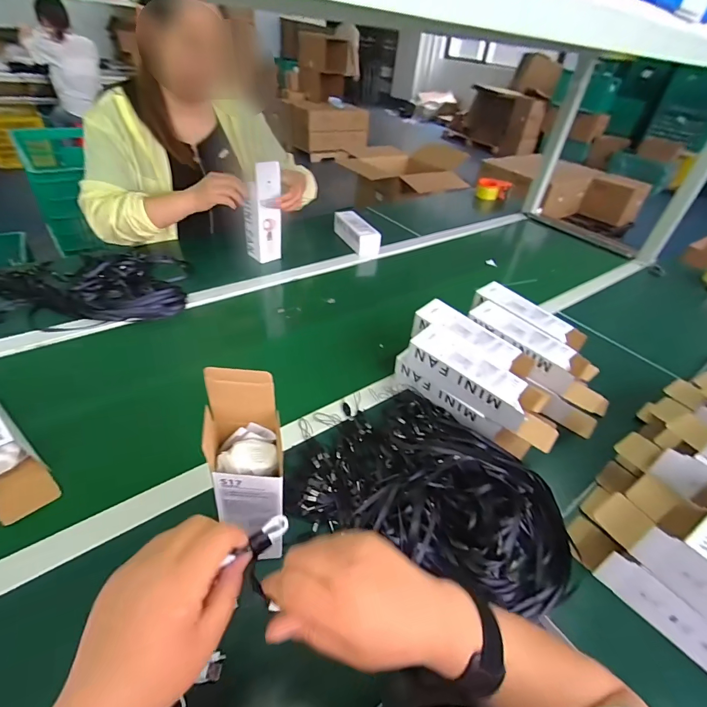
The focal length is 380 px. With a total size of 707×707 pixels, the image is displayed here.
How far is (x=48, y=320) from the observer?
74.2 centimetres

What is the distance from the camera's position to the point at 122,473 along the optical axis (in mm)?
597

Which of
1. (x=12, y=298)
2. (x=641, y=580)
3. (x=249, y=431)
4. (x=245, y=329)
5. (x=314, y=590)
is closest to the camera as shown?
(x=314, y=590)

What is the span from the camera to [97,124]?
0.88 metres

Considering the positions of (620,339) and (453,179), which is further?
(453,179)

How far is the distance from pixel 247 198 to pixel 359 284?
411 mm

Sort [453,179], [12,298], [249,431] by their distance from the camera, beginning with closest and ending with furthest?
1. [249,431]
2. [12,298]
3. [453,179]

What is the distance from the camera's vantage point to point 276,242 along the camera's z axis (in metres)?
1.00

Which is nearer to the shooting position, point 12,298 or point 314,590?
point 314,590

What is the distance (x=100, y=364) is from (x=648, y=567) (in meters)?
0.80

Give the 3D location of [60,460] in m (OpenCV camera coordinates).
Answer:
(-0.430, 0.157, 0.551)

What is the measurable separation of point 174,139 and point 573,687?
1217mm

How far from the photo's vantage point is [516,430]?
0.54m

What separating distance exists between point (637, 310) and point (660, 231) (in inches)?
12.36

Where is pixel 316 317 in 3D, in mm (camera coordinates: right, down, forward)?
(-116, -113, 1189)

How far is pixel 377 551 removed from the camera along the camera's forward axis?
270 mm

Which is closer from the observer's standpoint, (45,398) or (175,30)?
(45,398)

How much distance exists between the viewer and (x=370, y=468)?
0.53 metres

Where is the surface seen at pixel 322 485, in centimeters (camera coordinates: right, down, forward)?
(-4.2, 17.9, 50.7)

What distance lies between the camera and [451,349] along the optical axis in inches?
23.31

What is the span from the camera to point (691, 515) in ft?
1.36

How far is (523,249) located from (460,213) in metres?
0.72

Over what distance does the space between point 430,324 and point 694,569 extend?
0.43 meters
